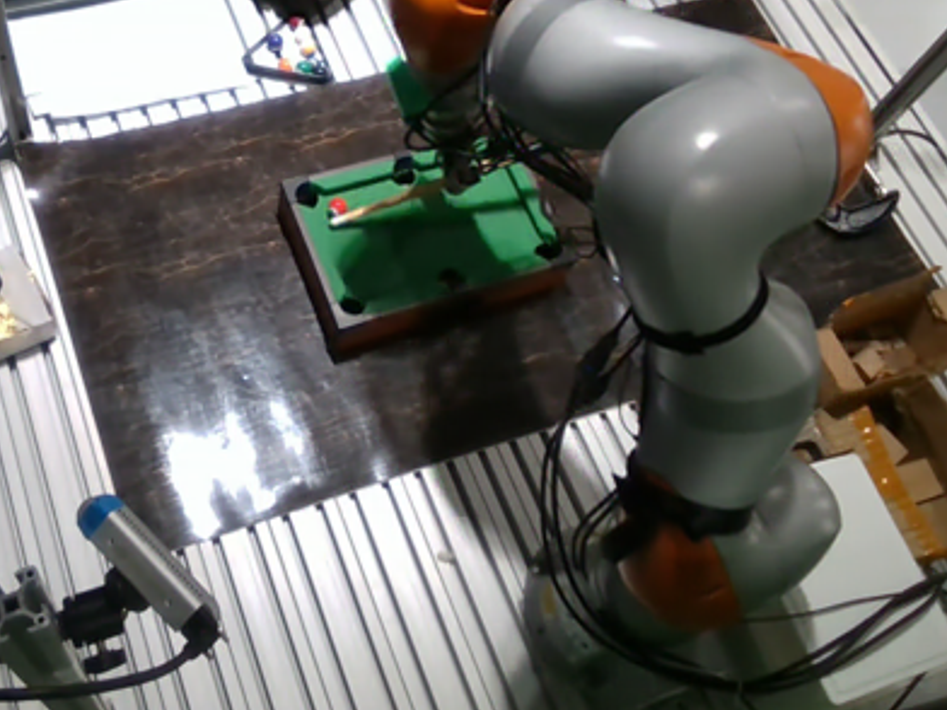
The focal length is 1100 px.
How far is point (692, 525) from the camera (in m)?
0.924
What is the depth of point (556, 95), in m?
0.915
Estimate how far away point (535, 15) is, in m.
0.942
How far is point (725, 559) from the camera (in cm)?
92.9
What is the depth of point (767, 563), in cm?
94.6
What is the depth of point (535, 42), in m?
0.931
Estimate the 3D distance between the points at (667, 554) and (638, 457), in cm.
8.5
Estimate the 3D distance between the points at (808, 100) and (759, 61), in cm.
5.7
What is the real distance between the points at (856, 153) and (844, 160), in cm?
1.5
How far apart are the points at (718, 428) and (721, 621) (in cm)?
19.1
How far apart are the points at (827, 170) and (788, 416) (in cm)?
21.2
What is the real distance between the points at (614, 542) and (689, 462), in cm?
11.9
